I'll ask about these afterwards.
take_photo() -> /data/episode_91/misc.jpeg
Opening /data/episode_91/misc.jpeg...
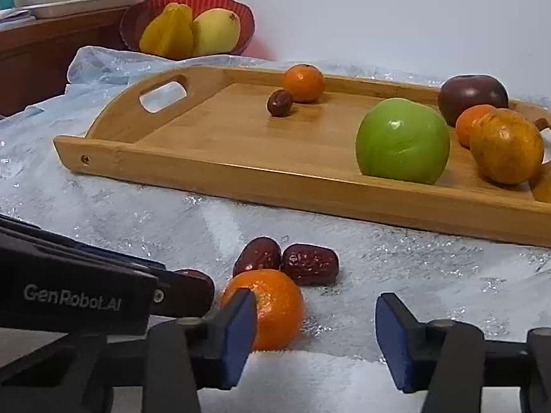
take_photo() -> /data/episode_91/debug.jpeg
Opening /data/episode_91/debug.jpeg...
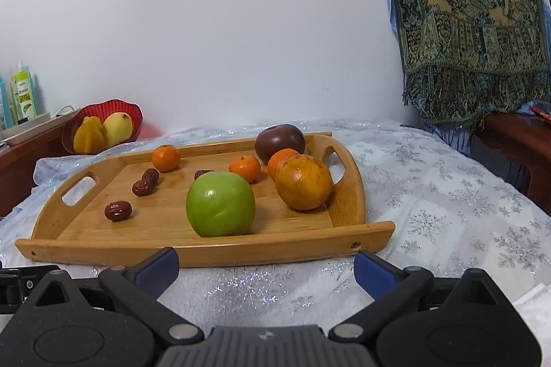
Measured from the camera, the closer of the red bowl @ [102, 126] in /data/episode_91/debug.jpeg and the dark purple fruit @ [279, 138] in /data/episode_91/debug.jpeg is the dark purple fruit.
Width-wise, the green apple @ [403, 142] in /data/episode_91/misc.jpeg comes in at 0.06 meters.
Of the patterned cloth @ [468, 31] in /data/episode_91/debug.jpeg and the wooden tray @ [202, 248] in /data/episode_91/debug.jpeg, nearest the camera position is the wooden tray.
